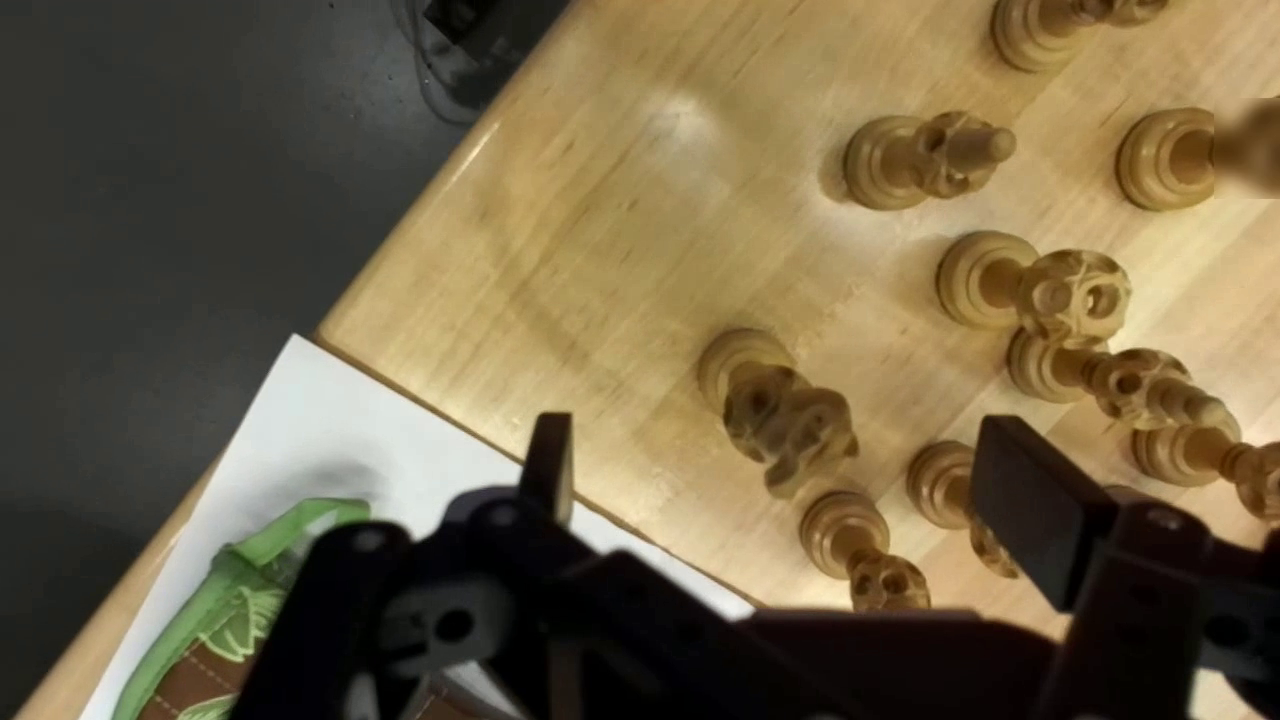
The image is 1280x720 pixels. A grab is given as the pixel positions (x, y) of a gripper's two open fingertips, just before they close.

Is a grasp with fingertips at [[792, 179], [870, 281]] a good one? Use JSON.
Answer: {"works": false, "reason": "misses"}

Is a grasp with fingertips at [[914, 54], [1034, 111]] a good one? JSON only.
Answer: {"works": false, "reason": "slips"}

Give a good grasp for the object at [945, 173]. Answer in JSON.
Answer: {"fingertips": [[813, 164], [1060, 141]]}

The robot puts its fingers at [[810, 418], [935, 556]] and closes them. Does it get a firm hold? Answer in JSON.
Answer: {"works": false, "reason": "blocked"}

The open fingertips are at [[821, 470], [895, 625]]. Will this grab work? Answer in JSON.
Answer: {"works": true}

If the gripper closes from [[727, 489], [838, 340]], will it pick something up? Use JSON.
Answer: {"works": true}

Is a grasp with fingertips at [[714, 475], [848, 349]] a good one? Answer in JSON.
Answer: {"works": true}

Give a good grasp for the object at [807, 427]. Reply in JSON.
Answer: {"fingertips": [[752, 523], [823, 313]]}

